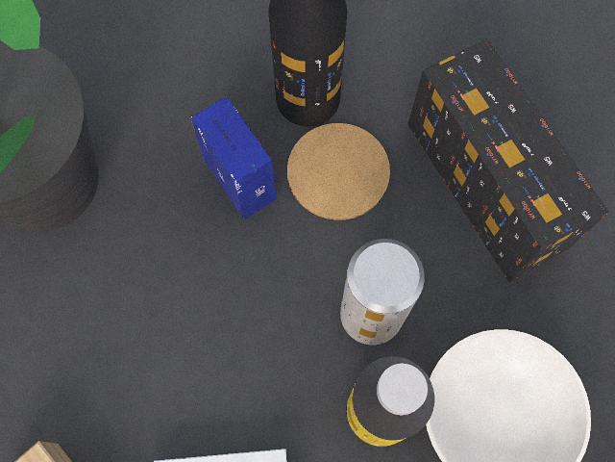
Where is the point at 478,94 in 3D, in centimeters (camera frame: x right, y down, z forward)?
(13.4, -10.7, 60.9)

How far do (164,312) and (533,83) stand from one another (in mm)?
397

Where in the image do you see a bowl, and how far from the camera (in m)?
(507, 401), 0.629 m

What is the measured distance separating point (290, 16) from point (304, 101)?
11.1 centimetres

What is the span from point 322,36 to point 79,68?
10.79 inches

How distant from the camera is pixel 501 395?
631mm

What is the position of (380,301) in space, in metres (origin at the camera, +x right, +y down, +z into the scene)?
(0.049, 0.048, 0.523)

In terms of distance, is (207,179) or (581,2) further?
(581,2)

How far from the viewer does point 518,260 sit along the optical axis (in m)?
0.621

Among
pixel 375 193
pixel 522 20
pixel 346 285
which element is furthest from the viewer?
pixel 522 20

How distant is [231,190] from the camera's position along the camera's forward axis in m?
0.645

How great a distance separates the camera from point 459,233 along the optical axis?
2.226 ft

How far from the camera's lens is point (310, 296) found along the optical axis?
661mm

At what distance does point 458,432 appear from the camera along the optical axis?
622 millimetres

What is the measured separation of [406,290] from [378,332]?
7.6cm

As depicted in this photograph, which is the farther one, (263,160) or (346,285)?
(263,160)

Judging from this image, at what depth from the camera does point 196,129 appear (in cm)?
62.3

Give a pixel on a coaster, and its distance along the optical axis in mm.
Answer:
[338,171], 692 mm

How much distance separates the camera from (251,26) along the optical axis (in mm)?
743
